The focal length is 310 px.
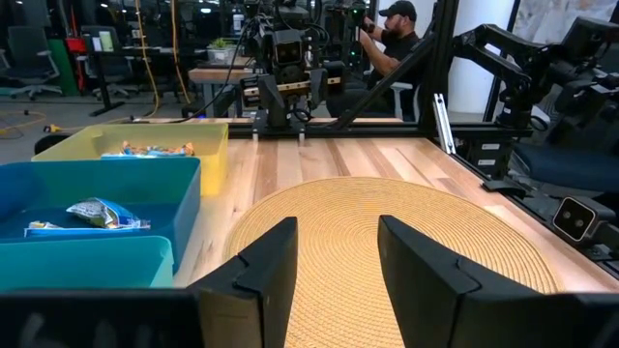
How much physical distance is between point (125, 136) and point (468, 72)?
169.75 inches

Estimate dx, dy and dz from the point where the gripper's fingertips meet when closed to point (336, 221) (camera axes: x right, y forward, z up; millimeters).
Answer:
(23, 317, -41)

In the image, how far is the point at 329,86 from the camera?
1.869 ft

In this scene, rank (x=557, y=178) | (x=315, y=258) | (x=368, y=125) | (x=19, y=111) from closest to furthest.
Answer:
(x=315, y=258) → (x=368, y=125) → (x=557, y=178) → (x=19, y=111)

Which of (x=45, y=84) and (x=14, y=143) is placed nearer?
(x=14, y=143)

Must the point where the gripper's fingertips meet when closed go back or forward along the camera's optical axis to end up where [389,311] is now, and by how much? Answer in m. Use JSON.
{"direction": "forward", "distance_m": 0.181}

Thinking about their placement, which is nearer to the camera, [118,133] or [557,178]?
[118,133]

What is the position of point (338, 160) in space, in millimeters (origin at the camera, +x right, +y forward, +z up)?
(54, 625, 33)

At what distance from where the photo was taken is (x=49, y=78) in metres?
4.408

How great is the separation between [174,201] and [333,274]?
0.876 feet

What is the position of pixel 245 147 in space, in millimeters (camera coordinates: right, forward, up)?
(-145, 683, 65)

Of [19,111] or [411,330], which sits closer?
[411,330]

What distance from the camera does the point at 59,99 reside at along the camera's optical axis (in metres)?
4.542

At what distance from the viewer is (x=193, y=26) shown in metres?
3.175

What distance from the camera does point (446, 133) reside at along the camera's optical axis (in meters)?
0.699

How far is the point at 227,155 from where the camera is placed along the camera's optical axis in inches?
25.13

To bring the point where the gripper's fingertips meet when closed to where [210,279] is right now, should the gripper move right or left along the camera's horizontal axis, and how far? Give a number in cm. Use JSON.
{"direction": "left", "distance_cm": 3.1}

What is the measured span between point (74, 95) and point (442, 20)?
5582 millimetres

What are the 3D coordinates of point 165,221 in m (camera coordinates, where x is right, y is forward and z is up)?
(-0.195, 0.417, -0.060)

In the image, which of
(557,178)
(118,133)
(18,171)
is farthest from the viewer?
(557,178)

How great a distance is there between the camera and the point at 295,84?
55.2 cm

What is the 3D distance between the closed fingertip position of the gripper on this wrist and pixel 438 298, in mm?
47

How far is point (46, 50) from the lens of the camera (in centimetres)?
425.4

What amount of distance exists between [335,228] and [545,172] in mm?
1653

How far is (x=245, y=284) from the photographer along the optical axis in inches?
2.41

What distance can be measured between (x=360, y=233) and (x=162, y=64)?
181.36 inches

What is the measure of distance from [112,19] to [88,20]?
0.382 meters
